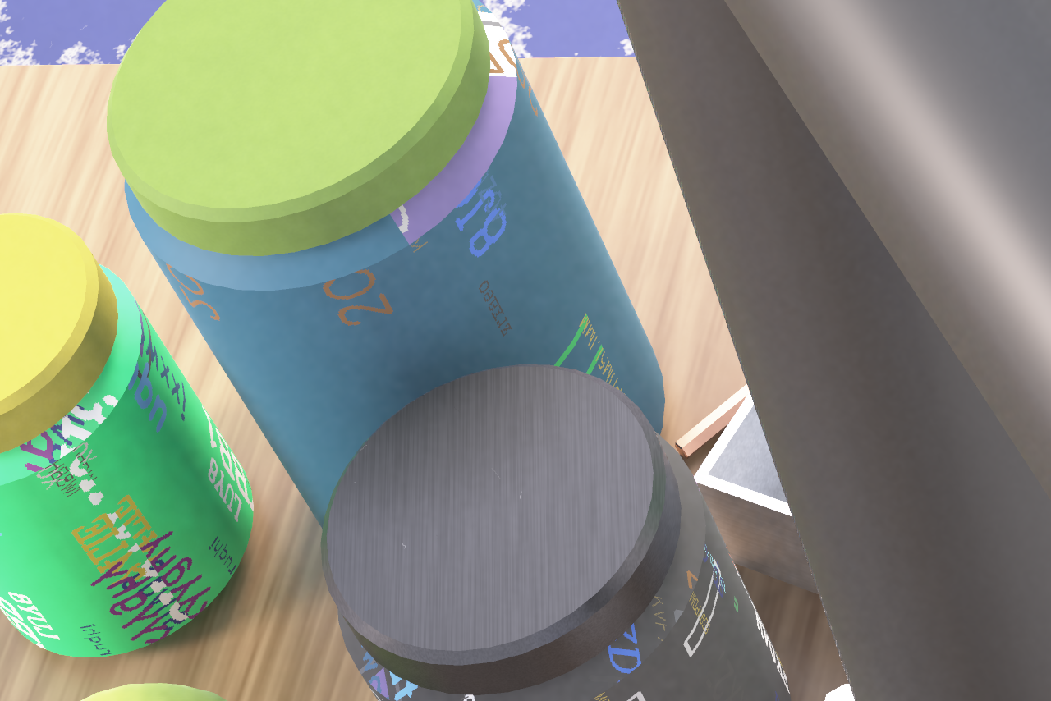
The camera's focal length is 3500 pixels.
The distance between the lens and the jar at (537, 554) is 68.2 centimeters.
The distance between the lens and the spot at (970, 662) is 52.6 centimeters.
The spot at (314, 527) sits 83.0 centimeters from the camera.
Along the camera's viewing axis, the spot at (772, 602) is 77.6 centimeters out.
The nearer to the camera, of the spot at (904, 298) and the spot at (369, 620), is the spot at (904, 298).
As the crow flies, the spot at (314, 527) to the spot at (904, 298) is 36.8 centimeters.
The camera is separated from the spot at (683, 208) by 85.5 centimeters.
The camera is separated from the spot at (296, 275) by 71.3 centimeters.
